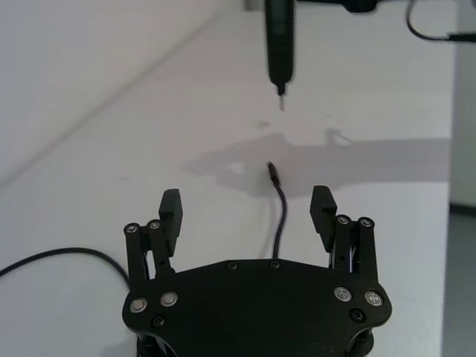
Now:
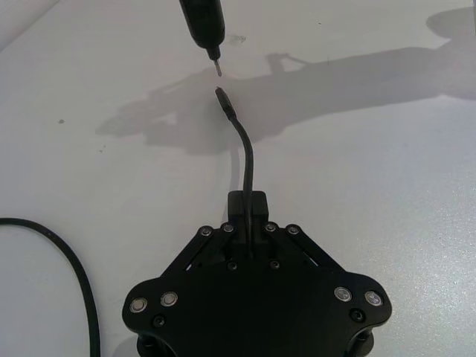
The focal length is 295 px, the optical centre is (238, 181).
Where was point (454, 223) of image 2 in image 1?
[413, 283]
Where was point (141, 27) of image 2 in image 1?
[191, 109]
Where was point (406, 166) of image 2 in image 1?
[381, 235]
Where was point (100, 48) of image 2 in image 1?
[159, 124]
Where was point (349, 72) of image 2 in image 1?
[347, 157]
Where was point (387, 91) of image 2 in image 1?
[375, 174]
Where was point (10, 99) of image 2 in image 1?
[90, 158]
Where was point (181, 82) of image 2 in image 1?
[216, 156]
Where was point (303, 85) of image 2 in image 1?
[309, 165]
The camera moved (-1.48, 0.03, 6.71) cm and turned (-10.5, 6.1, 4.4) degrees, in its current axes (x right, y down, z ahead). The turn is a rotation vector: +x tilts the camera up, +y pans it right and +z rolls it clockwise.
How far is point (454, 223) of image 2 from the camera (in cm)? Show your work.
Same point in image 1: (413, 283)
Lens distortion: small
Corrected for the turn = (413, 283) rotated by (10.5, -6.1, -4.4) degrees = (372, 211)
Shift in x = 372 - 454 = -82 px
Pixels from centre = 372 - 238 = 134 px
Depth = (focal length * move right - pixels from centre * move ahead) / shift = (295 * (-1.48) - 134 * 6.71) / (-82) = (-436.6 - 899.14) / (-82) = -1335.74 / (-82) = 16.3 cm
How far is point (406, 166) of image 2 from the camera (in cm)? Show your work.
Same point in image 1: (381, 235)
Lens distortion: small
Corrected for the turn = (381, 235) rotated by (10.5, -6.1, -4.4) degrees = (344, 170)
Shift in x = 344 - 406 = -62 px
Pixels from centre = 344 - 238 = 106 px
Depth = (focal length * move right - pixels from centre * move ahead) / shift = (295 * (-1.48) - 106 * 6.71) / (-62) = (-436.6 - 711.26) / (-62) = -1147.86 / (-62) = 18.5 cm
